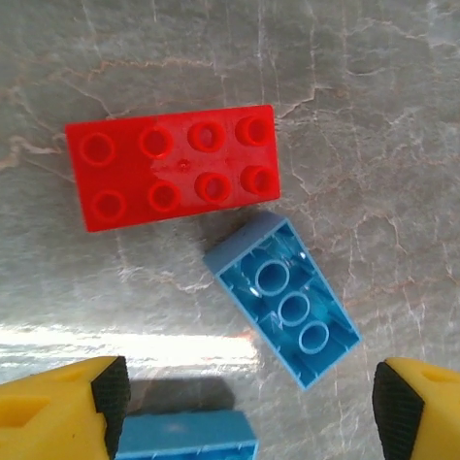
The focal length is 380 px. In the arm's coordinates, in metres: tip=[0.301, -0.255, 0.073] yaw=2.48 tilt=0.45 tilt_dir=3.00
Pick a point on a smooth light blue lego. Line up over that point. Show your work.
Smooth light blue lego: at (263, 264)
Going straight down, the gripper lands at: (191, 290)
Gap right in the image ≈ 0.020 m
Gap up in the image ≈ 0.015 m
Image right, in the arm's axes = (cos(yaw), sin(yaw)) = (cos(2.48), sin(2.48)) = (-0.789, 0.614)
Image up, in the arm's axes = (-sin(yaw), cos(yaw)) = (-0.614, -0.789)
Move = gap right × image right + gap up × image up = 0.020 × (-0.789, 0.614) + 0.015 × (-0.614, -0.789) = (-0.025, 0.000) m
Goal = tip + move = (0.301, -0.255) + (-0.025, 0.000) = (0.276, -0.255) m
Distance to move = √((-0.025)² + 0.000²) = 0.025 m
Already lined up (within 0.02 m)? 0.025 ≥ 0.02, so no
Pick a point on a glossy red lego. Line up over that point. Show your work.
Glossy red lego: at (147, 169)
Going straight down, the gripper lands at: (191, 290)
Gap right in the image ≈ -0.016 m
Gap up in the image ≈ 0.048 m
Image right, in the arm's axes = (cos(yaw), sin(yaw)) = (cos(2.48), sin(2.48)) = (-0.789, 0.614)
Image up, in the arm's axes = (-sin(yaw), cos(yaw)) = (-0.614, -0.789)
Move = gap right × image right + gap up × image up = -0.016 × (-0.789, 0.614) + 0.048 × (-0.614, -0.789) = (-0.017, -0.048) m
Goal = tip + move = (0.301, -0.255) + (-0.017, -0.048) = (0.284, -0.303) m
Distance to move = √((-0.017)² + (-0.048)²) = 0.051 m
Already lined up (within 0.02 m)? 0.051 ≥ 0.02, so no
